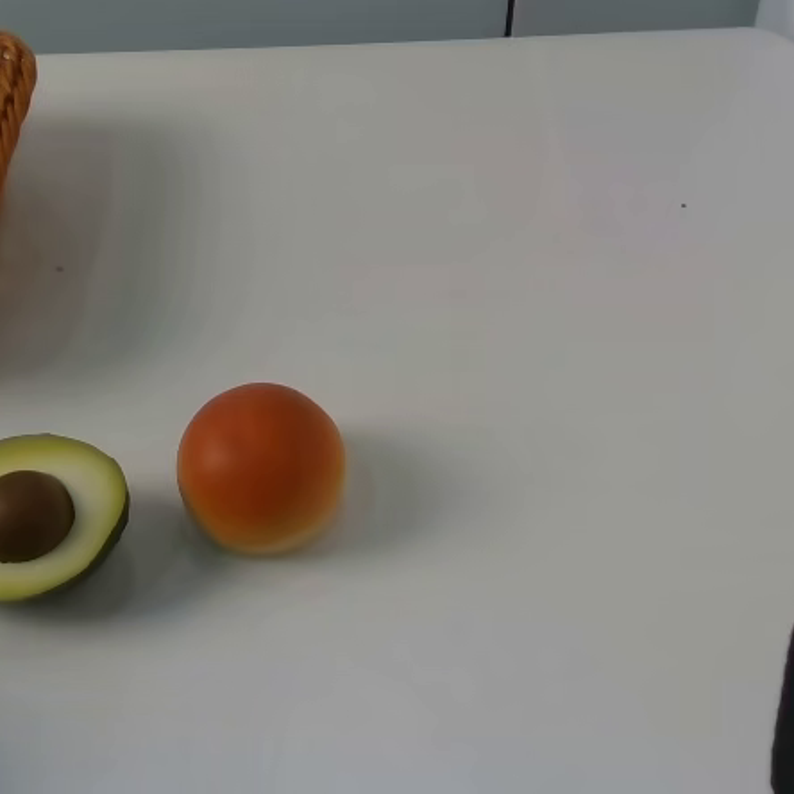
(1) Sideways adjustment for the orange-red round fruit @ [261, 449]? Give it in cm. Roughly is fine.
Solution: Close to 3 centimeters left.
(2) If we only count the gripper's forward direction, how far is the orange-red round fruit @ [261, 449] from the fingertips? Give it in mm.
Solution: Close to 256 millimeters.
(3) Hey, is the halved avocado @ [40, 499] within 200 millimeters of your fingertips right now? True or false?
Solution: false
